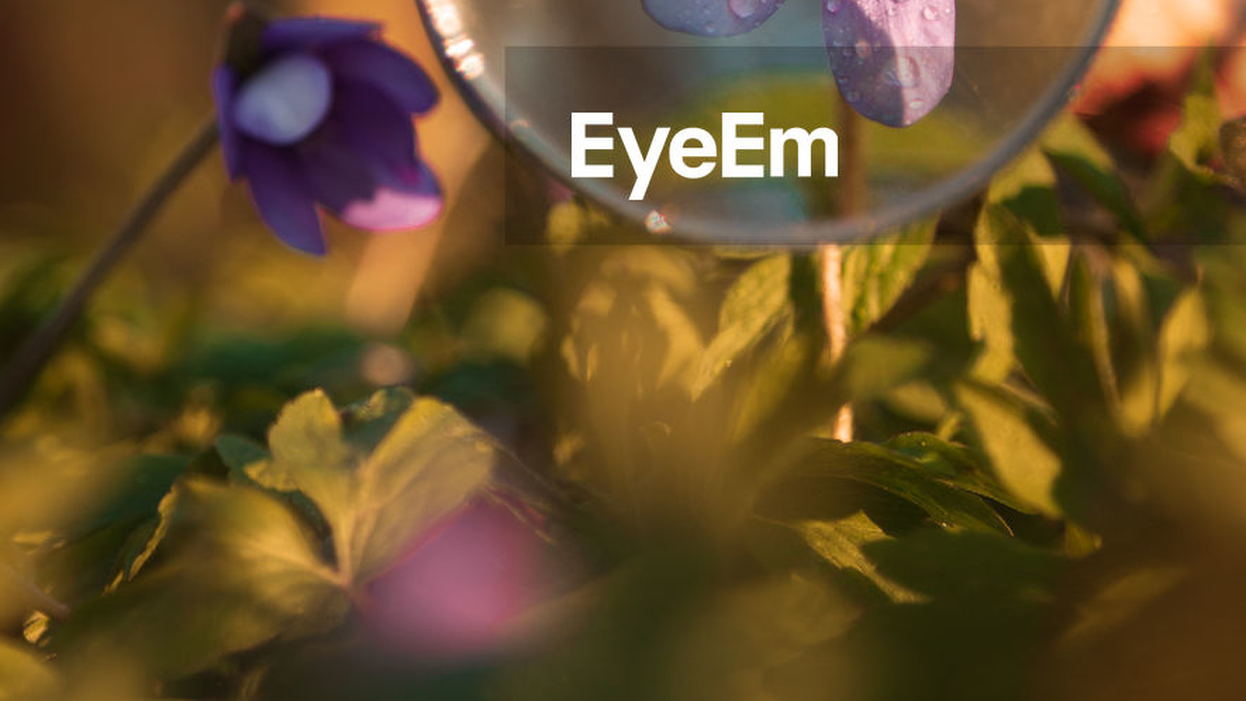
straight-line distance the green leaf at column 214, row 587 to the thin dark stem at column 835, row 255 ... 4.8cm.
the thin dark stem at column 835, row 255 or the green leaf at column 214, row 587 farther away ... The thin dark stem.
